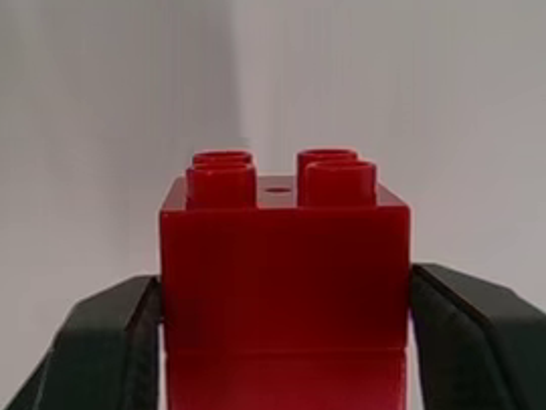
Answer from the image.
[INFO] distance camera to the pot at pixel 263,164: not in view
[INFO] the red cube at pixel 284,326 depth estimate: 9.6 cm
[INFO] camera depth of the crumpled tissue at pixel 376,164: not found
